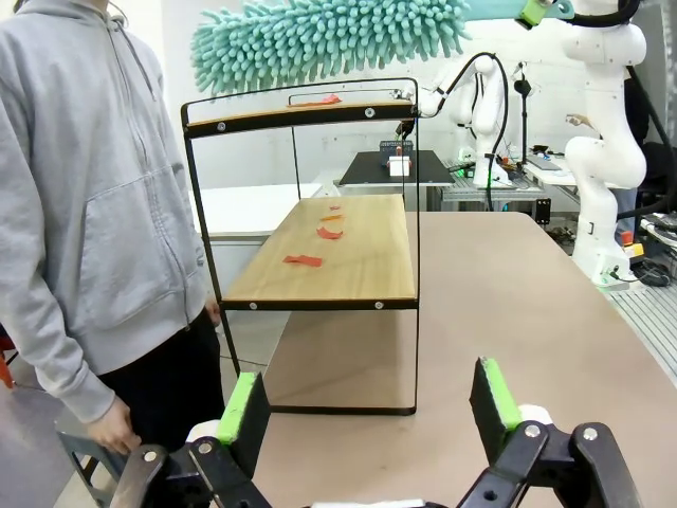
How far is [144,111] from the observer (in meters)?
0.51

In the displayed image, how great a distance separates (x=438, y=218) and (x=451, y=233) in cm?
13.0

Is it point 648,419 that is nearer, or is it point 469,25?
point 648,419

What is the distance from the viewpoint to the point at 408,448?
1.246 ft

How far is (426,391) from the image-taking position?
1.513 feet

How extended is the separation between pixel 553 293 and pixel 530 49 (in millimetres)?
3427

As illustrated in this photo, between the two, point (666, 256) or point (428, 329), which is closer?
point (428, 329)

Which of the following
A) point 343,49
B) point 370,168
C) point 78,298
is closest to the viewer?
point 343,49

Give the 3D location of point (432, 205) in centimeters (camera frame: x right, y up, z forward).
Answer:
(51.8, 30.4, 209.0)

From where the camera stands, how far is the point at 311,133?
3.52 meters

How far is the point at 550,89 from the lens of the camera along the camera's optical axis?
10.119ft

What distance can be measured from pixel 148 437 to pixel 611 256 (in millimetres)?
1174

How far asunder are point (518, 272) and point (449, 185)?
1.24 meters

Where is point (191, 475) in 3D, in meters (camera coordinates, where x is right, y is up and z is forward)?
(-0.039, -0.058, 0.086)

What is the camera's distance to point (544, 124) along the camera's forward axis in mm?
3214

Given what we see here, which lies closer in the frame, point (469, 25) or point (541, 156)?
point (541, 156)

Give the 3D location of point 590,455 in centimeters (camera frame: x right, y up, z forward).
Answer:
(6.4, -5.0, 7.3)

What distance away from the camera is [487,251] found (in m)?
0.84

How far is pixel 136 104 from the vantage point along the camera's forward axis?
502 millimetres

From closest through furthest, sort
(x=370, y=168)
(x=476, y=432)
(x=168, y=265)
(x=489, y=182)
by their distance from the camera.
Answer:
1. (x=476, y=432)
2. (x=168, y=265)
3. (x=489, y=182)
4. (x=370, y=168)

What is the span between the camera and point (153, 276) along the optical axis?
0.53m

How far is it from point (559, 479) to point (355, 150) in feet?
11.86
